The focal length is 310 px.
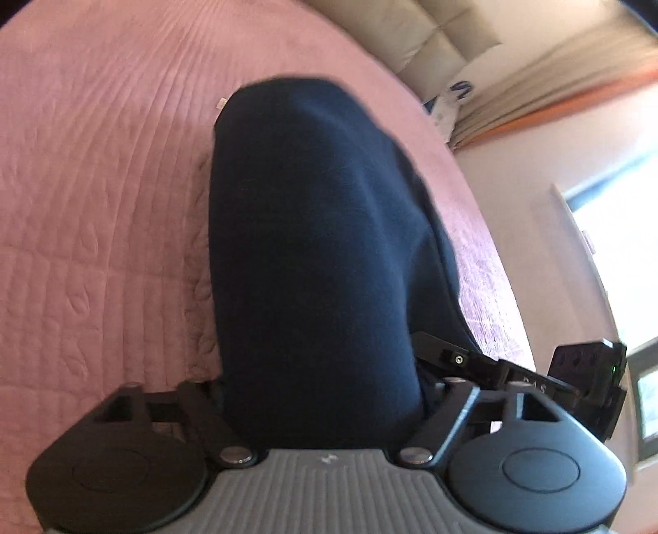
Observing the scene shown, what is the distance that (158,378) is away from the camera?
12.1 centimetres

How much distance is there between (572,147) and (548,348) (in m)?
1.128

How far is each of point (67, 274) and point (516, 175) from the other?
6.293ft

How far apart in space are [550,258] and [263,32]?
1.575 meters

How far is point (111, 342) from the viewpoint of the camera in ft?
0.364

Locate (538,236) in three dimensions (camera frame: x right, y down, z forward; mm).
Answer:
(1110, -299, 1346)

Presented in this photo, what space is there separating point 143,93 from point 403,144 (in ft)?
1.759

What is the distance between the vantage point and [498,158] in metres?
1.522

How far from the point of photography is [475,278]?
1.783 feet

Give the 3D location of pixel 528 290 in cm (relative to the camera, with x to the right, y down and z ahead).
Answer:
(104.1, -0.9, 136.8)

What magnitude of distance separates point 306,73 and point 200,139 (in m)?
0.329

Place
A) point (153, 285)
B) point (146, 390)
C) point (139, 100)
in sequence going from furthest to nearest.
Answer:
point (139, 100) > point (153, 285) > point (146, 390)

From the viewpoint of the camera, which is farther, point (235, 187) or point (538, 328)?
point (538, 328)

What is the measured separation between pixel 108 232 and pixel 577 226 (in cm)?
176.8

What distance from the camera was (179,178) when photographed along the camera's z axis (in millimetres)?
172

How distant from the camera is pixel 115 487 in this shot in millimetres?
41

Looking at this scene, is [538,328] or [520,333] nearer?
[520,333]

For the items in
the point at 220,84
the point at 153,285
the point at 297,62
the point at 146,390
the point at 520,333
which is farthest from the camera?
the point at 520,333

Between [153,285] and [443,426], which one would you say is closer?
[443,426]

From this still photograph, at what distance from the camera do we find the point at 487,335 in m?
0.472

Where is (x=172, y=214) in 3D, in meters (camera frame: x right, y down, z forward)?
(-0.092, -0.046, 0.159)

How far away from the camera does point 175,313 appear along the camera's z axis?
141 mm

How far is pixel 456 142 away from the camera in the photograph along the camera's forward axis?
1.690 meters
